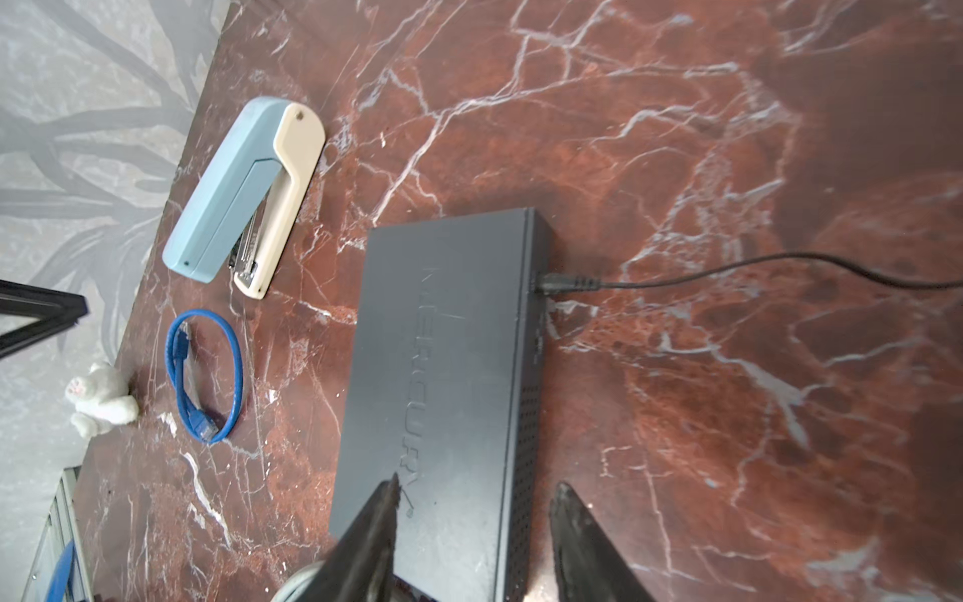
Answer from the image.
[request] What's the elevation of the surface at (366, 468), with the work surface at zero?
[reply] Its height is 2.5 cm.
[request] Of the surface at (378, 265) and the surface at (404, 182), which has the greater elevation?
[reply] It's the surface at (378, 265).
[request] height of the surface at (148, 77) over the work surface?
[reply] It's 3.9 cm up.
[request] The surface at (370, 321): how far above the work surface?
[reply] Its height is 2.5 cm.
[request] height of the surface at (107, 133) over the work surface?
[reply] It's 6.0 cm up.
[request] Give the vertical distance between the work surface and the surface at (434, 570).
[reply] It's 2.6 cm up.
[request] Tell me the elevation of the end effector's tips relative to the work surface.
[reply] I'd estimate 7.0 cm.
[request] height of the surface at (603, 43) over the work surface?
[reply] Its height is 0.0 cm.
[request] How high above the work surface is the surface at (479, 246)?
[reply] Its height is 2.6 cm.
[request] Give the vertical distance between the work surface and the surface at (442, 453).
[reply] It's 2.5 cm up.
